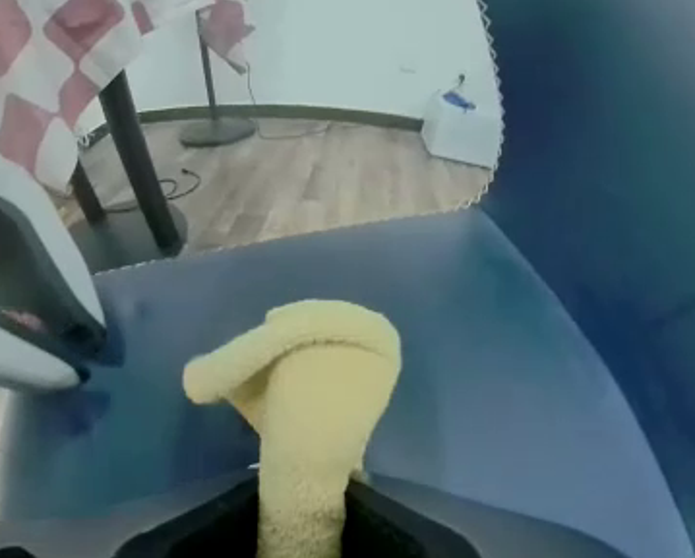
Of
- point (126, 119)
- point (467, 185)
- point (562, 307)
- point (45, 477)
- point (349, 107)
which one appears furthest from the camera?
point (349, 107)

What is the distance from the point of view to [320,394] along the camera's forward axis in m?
0.084

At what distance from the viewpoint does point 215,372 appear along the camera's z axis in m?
0.091

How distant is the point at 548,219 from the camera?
7.96 inches

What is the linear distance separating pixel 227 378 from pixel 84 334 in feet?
0.296

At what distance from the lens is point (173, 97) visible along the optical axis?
1.564 m

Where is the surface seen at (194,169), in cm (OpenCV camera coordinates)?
(-66.3, -50.9, 117.9)

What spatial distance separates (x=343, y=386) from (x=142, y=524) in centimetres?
6.8

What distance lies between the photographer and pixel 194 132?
1.400 m

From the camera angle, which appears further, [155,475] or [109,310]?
[109,310]

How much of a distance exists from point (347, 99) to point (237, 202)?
1.018 metres

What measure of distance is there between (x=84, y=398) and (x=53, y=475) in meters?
0.046

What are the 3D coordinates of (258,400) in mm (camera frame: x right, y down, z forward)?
(-32, 44, 96)

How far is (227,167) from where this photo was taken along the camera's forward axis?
1197mm

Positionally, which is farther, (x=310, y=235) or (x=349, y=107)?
(x=349, y=107)

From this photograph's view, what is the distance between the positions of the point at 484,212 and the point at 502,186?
0.028 metres

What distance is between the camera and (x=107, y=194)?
41.11 inches

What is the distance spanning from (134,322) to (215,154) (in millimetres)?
1387

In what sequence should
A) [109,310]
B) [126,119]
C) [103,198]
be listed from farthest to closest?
[103,198]
[126,119]
[109,310]

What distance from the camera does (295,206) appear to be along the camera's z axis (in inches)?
40.95

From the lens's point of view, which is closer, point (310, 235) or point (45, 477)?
point (45, 477)

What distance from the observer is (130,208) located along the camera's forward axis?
0.935m

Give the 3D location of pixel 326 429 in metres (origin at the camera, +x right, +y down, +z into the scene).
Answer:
(-0.006, 0.045, 0.081)
